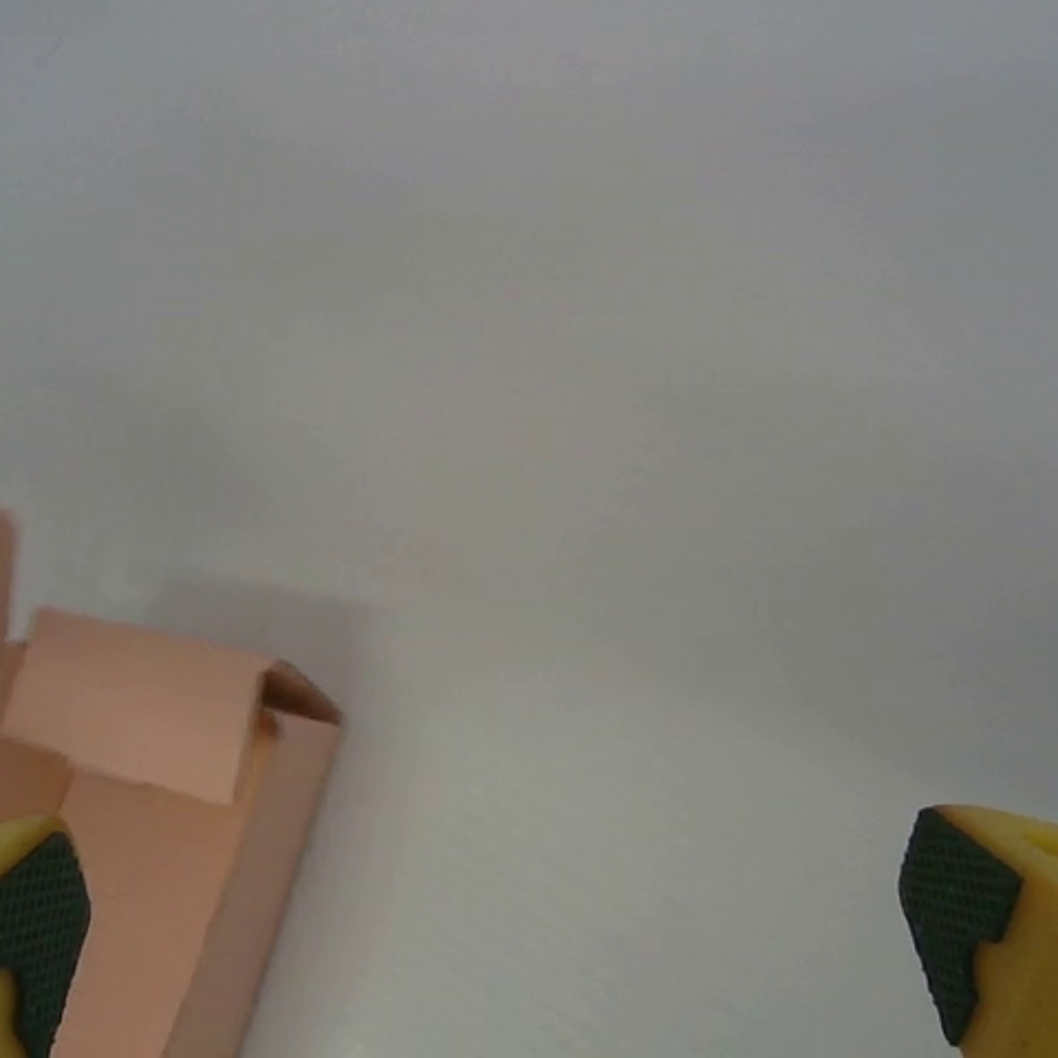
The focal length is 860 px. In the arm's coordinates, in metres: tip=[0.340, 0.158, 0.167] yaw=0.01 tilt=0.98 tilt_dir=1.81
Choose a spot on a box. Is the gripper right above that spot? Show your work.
Box: pixel (179, 750)
Where the gripper would land: (692, 922)
Offset right in the image ≈ -0.126 m
Offset up in the image ≈ 0.043 m
Image right, in the arm's axes = (cos(yaw), sin(yaw)) = (cos(0.01), sin(0.01)) = (1.000, 0.010)
Image up, in the arm's axes = (-sin(yaw), cos(yaw)) = (-0.010, 1.000)
Move = offset right × image right + offset up × image up = -0.126 × (1.000, 0.010) + 0.043 × (-0.010, 1.000) = (-0.126, 0.042) m
Target = tip + move = (0.340, 0.158) + (-0.126, 0.042) = (0.214, 0.200) m
Distance to move = √((-0.126)² + 0.042²) = 0.133 m
Lined up (within 0.02 m)? 0.133 ≥ 0.02, so no
